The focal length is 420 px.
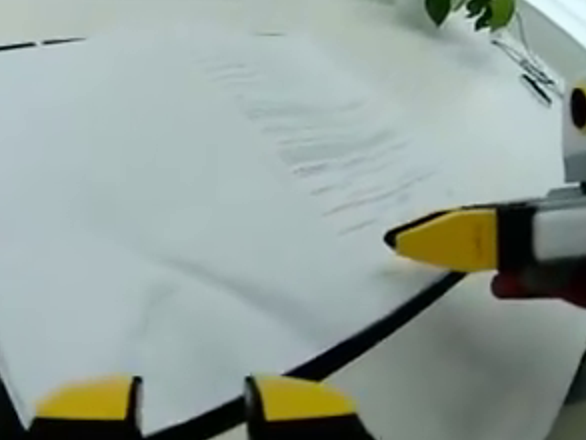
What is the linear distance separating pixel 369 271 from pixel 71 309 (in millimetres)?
161

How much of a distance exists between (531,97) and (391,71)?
534 millimetres

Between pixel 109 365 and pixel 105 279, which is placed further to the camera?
pixel 105 279

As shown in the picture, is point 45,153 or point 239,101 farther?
point 239,101

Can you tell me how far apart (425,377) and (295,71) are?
0.29 metres

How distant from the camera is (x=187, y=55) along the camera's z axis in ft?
1.08

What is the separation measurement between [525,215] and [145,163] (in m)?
0.21

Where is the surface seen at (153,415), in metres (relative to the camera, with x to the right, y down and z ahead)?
(-0.051, 0.079, 0.148)

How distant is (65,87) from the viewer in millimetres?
254

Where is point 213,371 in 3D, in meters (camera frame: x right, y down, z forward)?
(-0.032, 0.065, 0.170)

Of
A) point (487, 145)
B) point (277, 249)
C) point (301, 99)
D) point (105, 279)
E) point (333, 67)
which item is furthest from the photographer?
point (487, 145)

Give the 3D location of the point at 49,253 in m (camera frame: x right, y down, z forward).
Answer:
(-0.113, 0.017, 0.174)

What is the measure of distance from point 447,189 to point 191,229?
0.22 metres

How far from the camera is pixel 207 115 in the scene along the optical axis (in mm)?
284

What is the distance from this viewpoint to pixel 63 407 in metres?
0.08

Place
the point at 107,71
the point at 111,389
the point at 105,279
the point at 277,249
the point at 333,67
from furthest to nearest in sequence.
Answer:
the point at 333,67, the point at 107,71, the point at 277,249, the point at 105,279, the point at 111,389

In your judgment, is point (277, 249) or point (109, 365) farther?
point (277, 249)

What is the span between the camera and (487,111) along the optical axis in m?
0.58

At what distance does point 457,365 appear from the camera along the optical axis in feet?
0.77

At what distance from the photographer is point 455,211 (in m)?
0.20

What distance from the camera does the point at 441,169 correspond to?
0.36 m

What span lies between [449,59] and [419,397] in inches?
25.77

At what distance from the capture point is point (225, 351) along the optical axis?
0.18 meters
